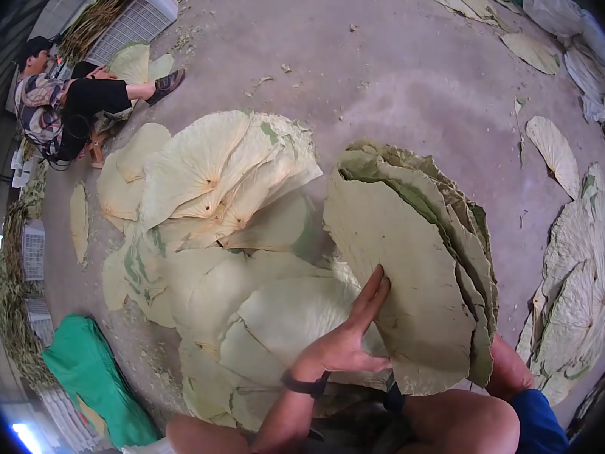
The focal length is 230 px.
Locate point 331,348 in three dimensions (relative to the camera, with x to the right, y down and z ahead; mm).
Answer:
(39, 165, 284)

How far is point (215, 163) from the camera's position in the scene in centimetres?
56.1

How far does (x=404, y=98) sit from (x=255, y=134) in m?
0.434

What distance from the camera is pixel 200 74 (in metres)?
0.749

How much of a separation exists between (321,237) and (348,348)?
0.318 metres

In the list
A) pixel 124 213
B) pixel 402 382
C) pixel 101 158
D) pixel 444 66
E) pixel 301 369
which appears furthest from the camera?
pixel 101 158

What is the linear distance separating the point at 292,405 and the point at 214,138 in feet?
2.158

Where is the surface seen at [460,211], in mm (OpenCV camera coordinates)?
(143, -12, 174)

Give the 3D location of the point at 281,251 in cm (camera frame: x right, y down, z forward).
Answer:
(-5.4, 6.3, 60.2)

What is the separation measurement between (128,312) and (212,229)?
758 mm

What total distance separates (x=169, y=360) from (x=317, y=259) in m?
0.776

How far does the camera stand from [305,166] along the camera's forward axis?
22.57 inches

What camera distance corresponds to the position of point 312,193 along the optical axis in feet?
1.900

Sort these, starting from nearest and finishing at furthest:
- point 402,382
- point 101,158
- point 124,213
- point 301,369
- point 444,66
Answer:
point 402,382, point 301,369, point 444,66, point 124,213, point 101,158

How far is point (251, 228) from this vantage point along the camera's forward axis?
0.647m

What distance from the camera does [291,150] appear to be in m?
0.556

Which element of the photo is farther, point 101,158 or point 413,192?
point 101,158

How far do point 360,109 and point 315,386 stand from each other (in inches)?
25.42

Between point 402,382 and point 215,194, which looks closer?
point 402,382

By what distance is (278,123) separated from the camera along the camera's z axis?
0.611 m

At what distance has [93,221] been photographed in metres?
0.973

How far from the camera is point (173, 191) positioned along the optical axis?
57.1 cm
